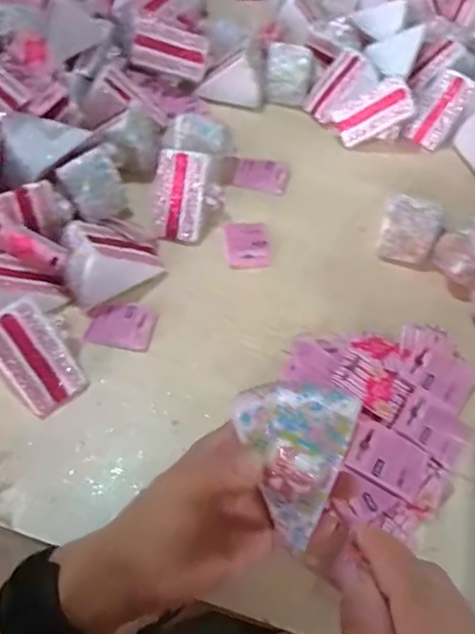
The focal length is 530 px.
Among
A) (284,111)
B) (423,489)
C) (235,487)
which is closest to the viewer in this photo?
(235,487)

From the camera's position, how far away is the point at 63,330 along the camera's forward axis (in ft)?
1.456

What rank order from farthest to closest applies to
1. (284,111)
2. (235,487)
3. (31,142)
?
(284,111)
(31,142)
(235,487)

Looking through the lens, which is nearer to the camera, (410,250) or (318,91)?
(410,250)

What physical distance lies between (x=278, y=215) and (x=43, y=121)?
0.244 meters

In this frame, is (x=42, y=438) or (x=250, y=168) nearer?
(x=42, y=438)

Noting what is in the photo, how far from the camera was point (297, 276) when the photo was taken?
534mm

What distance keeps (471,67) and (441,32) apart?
0.210 ft

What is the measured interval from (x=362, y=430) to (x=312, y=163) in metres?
0.330

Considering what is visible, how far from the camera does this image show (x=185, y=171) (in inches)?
20.40

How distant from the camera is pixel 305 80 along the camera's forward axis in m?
0.657

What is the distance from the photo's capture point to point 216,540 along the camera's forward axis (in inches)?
11.70

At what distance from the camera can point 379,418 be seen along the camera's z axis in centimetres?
43.3

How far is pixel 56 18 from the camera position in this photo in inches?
22.88

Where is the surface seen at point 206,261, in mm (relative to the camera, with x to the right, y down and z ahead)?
(-30, -54, 523)

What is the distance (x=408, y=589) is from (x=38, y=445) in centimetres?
30.7

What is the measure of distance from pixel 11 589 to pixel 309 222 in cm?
43.0

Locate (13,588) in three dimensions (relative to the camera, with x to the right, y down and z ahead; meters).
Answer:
(-0.118, 0.142, 0.279)

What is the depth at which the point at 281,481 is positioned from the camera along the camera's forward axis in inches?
10.14

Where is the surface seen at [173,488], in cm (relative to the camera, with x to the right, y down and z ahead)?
(-3.3, 8.7, 26.9)

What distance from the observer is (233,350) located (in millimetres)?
478

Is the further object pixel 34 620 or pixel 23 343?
pixel 23 343

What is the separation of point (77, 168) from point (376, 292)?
1.020 feet
